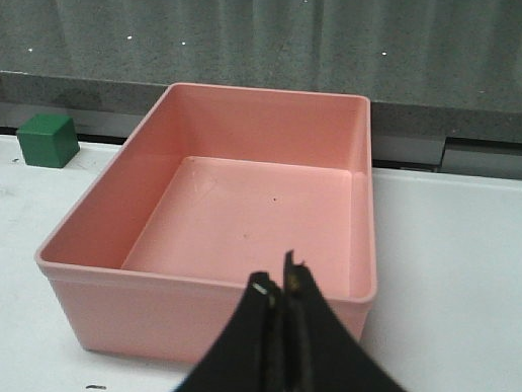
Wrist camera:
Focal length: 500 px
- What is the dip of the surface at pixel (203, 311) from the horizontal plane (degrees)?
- 87 degrees
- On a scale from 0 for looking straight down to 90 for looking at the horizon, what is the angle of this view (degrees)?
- 54 degrees
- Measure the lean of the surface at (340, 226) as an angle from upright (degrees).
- 89 degrees
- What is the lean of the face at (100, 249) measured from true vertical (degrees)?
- 3 degrees
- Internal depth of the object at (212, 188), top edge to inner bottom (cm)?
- 9.6 centimeters
